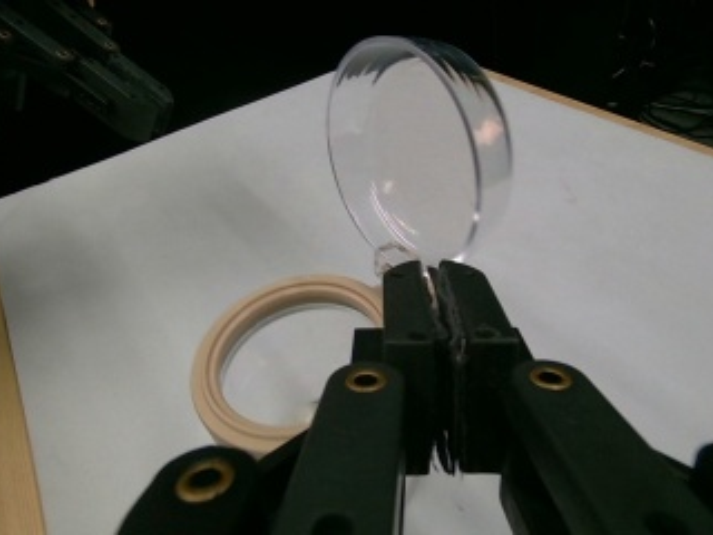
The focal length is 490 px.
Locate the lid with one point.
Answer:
(420,143)

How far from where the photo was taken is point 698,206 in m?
0.332

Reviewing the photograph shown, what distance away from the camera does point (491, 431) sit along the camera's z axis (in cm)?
7.3

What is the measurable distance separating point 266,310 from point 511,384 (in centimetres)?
14.7

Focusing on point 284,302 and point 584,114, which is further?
point 584,114

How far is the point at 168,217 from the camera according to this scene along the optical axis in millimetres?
414

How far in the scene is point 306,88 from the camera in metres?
0.569

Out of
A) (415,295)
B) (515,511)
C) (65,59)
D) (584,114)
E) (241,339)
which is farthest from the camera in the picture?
(584,114)

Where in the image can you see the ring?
(241, 335)

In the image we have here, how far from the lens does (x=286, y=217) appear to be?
1.289 feet

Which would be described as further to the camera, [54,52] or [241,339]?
[54,52]

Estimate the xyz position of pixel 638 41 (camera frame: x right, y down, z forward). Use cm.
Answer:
(92.0, -73.9, 151.0)

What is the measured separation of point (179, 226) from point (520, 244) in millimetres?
268

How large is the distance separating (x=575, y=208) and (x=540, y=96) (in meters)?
0.188

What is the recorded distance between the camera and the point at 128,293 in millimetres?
353

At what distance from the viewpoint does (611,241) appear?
0.318 metres

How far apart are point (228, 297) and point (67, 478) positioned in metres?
0.132

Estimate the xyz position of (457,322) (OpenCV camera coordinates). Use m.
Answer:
(0.017, 0.009, 0.080)

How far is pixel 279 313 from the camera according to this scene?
0.668 ft
